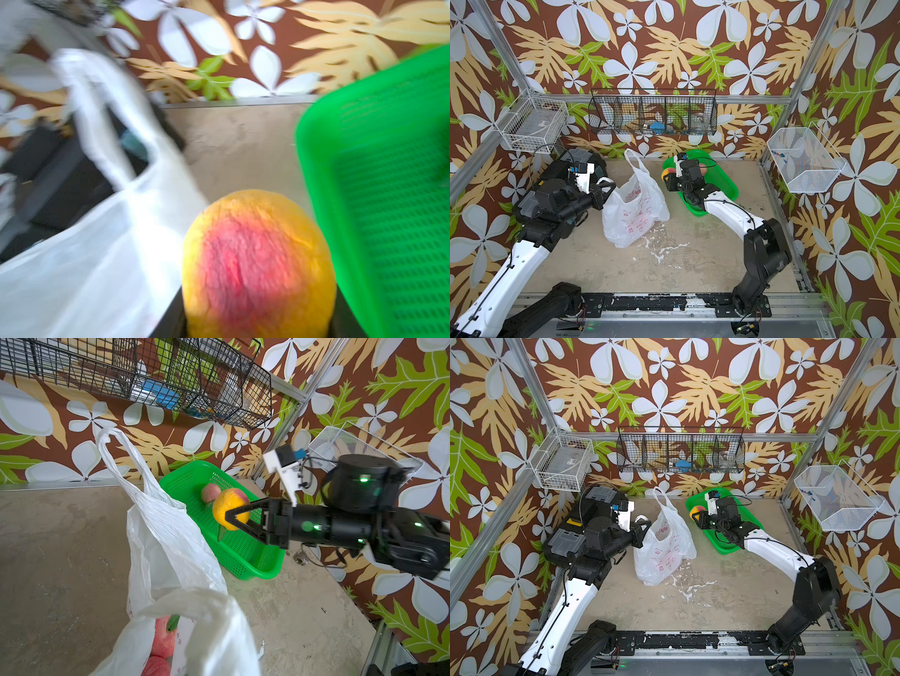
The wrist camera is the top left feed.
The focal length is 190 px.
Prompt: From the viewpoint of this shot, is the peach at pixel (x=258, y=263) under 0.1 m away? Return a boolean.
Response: True

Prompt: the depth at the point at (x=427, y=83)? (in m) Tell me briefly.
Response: From the lens, the point at (x=427, y=83) is about 0.227 m away.

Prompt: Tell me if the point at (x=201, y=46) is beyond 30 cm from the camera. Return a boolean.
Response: True

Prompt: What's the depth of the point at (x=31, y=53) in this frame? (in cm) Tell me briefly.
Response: The estimated depth of the point at (x=31, y=53) from the camera is 48.7 cm.

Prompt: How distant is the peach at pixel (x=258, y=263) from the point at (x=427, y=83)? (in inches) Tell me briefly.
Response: The distance from the point at (x=427, y=83) to the peach at pixel (x=258, y=263) is 13.0 in.

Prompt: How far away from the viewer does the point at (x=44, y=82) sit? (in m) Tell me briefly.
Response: The distance from the camera to the point at (x=44, y=82) is 0.510 m.

